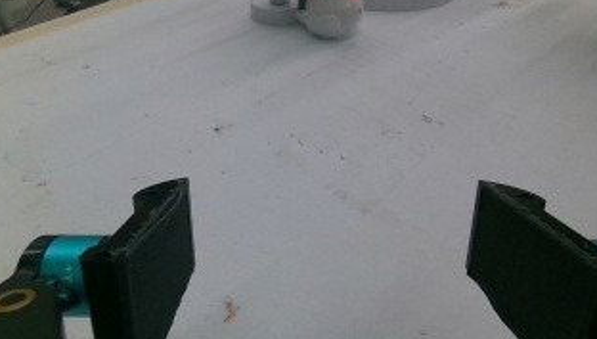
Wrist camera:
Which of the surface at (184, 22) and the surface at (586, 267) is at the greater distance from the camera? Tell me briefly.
The surface at (184, 22), I'd say.
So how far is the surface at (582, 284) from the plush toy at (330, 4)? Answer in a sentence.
My estimate is 327 mm.
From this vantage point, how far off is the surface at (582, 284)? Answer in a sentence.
I'd estimate 69 mm.
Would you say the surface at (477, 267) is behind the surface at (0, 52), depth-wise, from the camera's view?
no
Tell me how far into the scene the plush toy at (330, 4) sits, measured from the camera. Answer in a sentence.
It's roughly 355 mm from the lens.
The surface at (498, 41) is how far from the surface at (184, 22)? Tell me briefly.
Straight line: 294 mm.
